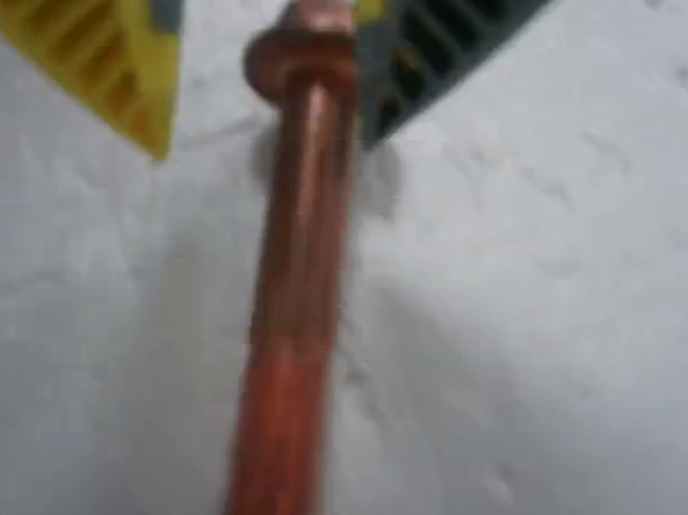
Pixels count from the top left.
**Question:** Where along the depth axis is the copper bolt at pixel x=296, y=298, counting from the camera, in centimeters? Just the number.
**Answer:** 11.2

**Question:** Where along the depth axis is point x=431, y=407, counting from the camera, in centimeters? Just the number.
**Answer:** 15.4

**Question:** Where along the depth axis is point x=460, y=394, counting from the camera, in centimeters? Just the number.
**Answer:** 15.2

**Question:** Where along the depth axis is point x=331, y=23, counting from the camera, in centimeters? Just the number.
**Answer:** 9.7

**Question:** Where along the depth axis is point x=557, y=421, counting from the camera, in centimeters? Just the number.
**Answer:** 15.6

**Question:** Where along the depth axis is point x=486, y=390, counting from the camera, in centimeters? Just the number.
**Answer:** 15.1

